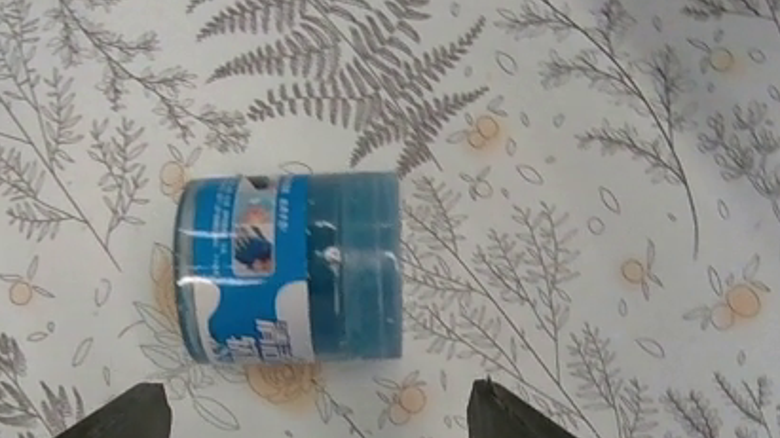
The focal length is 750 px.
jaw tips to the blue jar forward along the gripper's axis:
7 centimeters
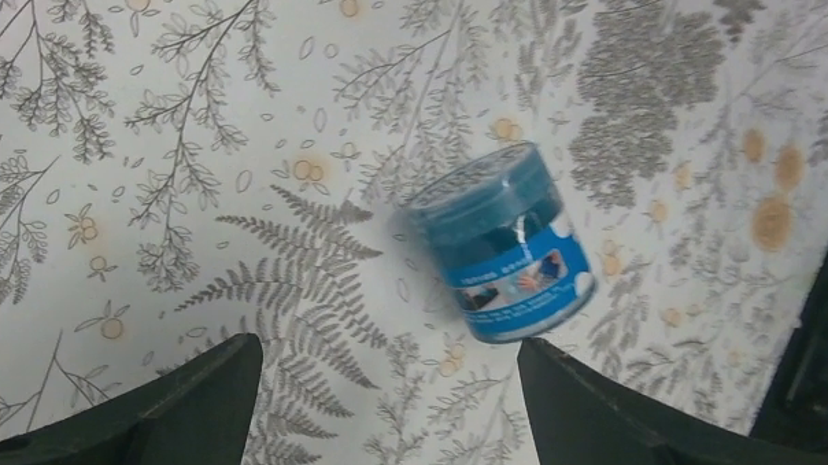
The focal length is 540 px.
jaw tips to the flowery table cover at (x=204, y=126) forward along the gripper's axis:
12 centimeters
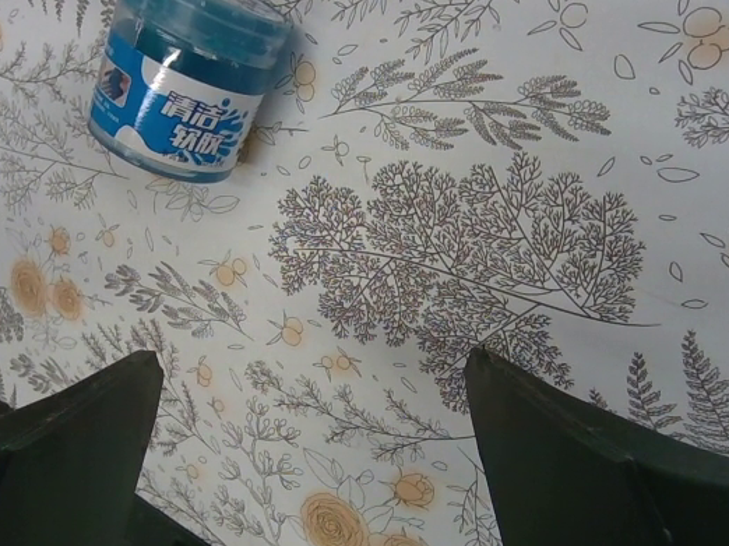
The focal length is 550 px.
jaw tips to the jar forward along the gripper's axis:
11 centimeters
